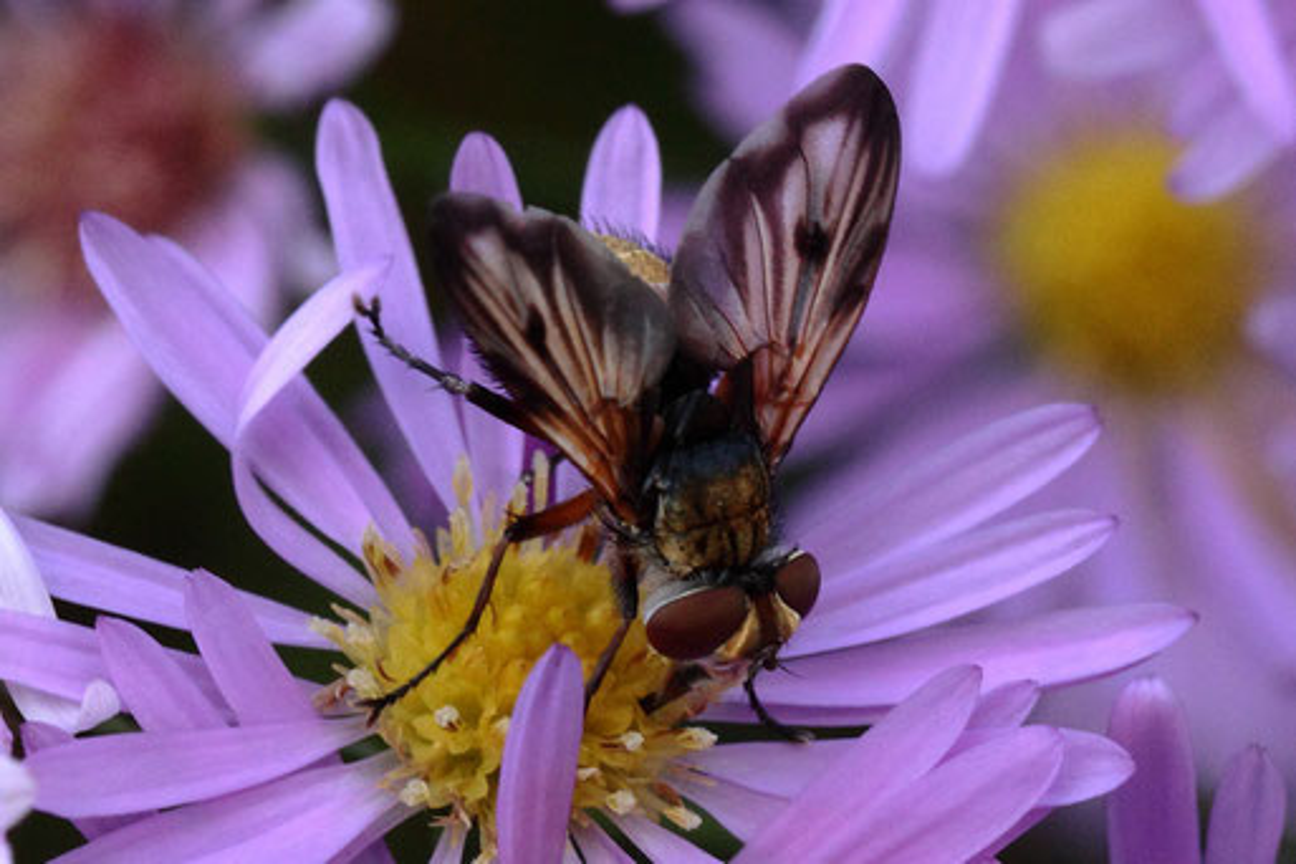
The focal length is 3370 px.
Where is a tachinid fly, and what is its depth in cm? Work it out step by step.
Position in the image: (680, 370)
Endpoints: (589, 693), (822, 77)
Apparent span = √((822 − 589)² + (693 − 77)²) = 659 px
Real span ≈ 1.1 cm
Distance = focal length × real span ÷ apparent span = 3370 × 1.1 ÷ 659 = 5.6 cm
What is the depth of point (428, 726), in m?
0.06
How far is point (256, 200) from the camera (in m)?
0.07
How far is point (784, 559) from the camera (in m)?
0.05
